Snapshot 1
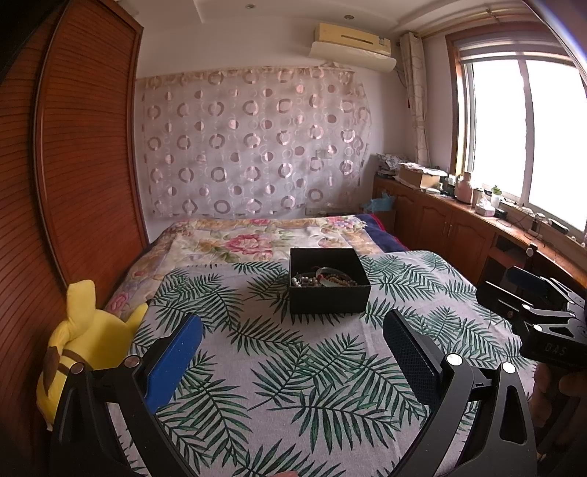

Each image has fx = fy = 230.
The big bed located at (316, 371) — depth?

0.8 feet.

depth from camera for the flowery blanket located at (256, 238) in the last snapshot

4.3 feet.

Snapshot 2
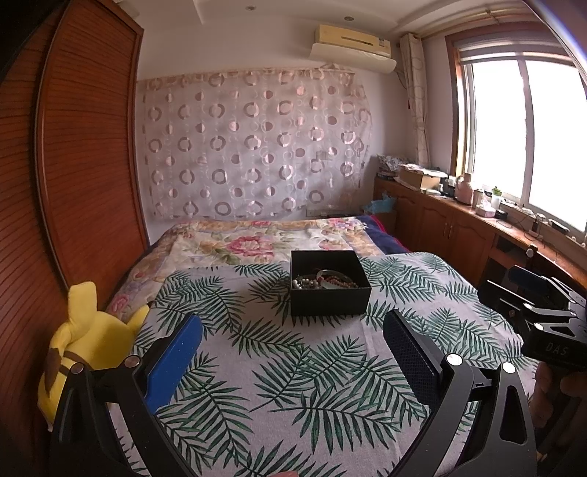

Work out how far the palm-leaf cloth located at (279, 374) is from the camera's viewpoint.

0.8 feet.

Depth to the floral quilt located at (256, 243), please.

4.1 feet.

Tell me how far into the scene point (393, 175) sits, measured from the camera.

6.6 feet.

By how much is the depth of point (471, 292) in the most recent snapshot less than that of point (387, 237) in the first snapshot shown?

3.0 feet.

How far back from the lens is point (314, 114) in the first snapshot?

6.1 feet.

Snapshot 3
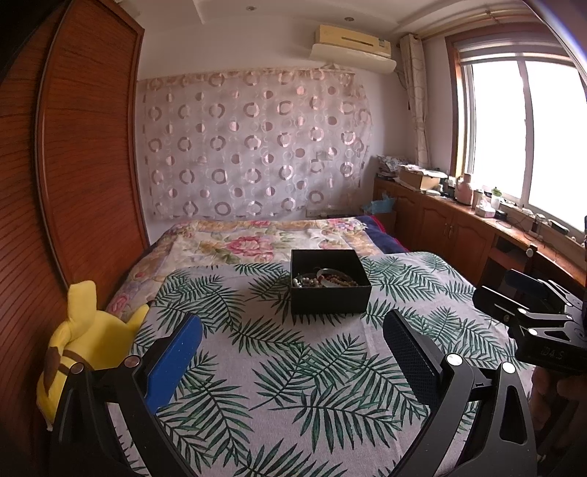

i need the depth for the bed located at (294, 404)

0.7 feet.

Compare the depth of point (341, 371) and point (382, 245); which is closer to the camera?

Point (341, 371).

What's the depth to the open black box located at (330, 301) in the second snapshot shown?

1.1 feet.

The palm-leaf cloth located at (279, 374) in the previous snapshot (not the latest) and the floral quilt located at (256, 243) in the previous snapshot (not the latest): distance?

3.4 feet.

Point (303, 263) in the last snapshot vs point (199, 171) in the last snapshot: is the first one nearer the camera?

Yes.

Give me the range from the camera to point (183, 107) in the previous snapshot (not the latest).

5.3 feet.

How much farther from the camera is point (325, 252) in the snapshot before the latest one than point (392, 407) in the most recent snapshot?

0.8 feet.

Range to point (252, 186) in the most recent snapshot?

6.8 feet.

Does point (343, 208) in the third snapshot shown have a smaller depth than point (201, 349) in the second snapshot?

No.

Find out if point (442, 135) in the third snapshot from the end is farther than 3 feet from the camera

Yes.

